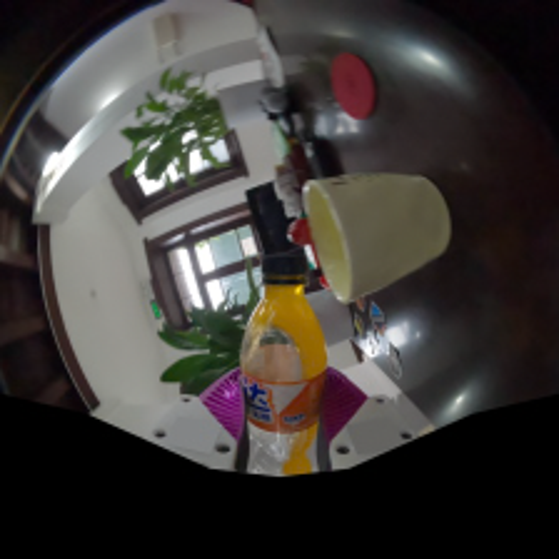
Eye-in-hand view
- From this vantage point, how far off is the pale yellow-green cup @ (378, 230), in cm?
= 12.7
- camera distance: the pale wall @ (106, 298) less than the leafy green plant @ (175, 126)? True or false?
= False.
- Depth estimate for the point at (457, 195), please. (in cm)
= 10.8
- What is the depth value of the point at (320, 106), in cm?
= 26.6
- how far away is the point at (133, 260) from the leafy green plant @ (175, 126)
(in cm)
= 381.8
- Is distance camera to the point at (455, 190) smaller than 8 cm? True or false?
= False.
